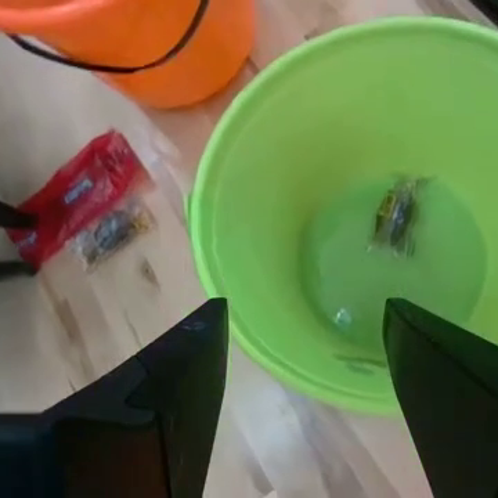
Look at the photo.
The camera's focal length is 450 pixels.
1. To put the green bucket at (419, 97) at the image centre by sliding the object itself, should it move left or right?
left
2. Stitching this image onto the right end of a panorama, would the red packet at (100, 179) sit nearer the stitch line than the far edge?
yes
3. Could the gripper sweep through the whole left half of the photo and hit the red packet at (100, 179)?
yes
